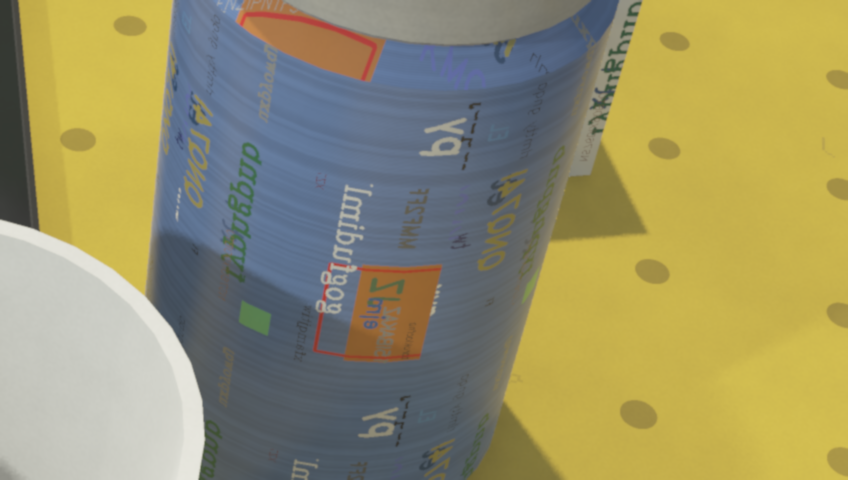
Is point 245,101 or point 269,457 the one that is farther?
point 269,457

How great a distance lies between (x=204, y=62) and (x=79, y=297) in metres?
0.05

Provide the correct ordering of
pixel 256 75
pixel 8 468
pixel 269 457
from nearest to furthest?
pixel 256 75 → pixel 8 468 → pixel 269 457

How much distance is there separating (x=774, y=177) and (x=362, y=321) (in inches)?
7.40

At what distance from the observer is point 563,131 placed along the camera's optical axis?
0.34 meters

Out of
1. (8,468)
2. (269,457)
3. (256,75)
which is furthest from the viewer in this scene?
(269,457)

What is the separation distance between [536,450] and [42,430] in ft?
0.41

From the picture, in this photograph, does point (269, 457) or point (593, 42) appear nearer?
point (593, 42)

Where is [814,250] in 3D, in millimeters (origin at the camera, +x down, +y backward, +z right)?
(3, -482, 98)

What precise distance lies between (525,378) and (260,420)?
8.5cm

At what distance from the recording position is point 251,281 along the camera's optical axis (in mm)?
346

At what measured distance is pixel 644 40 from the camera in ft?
1.75

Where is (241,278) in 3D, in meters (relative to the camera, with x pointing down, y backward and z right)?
(0.007, -0.347, -0.033)

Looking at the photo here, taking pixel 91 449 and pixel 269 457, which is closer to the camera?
pixel 91 449

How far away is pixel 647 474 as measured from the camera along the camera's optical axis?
1.376 feet

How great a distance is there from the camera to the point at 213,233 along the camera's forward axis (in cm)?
34.6

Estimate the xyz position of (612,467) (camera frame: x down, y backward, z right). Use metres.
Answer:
(0.050, -0.419, 0.041)

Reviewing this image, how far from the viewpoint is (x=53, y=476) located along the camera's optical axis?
33.5 cm

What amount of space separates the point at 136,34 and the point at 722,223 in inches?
6.23

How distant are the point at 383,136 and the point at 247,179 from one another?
0.096 ft

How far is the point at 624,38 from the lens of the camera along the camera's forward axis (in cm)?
45.7

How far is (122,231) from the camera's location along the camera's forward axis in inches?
17.59

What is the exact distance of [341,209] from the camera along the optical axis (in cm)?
32.8
